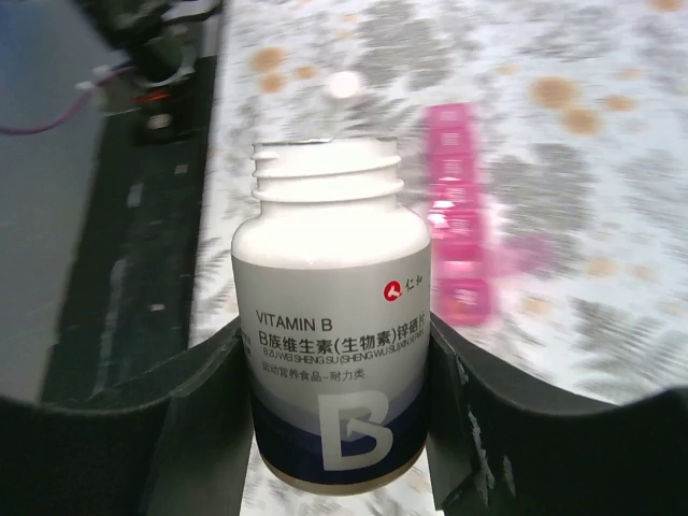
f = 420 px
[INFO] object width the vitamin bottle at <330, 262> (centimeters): 4.6
